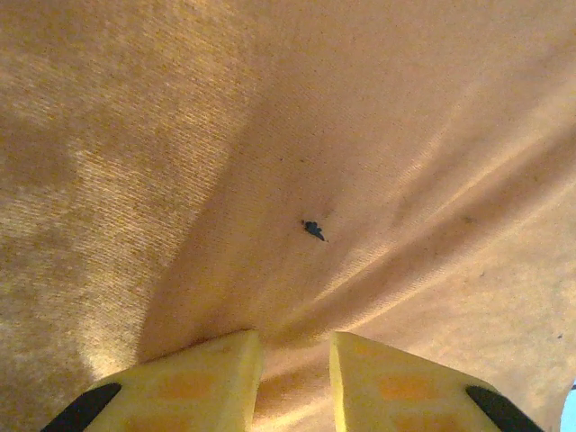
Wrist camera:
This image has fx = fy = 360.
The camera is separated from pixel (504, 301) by 13.9 cm.
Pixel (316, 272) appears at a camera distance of 8.9 cm.
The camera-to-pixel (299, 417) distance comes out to 10.5 cm.
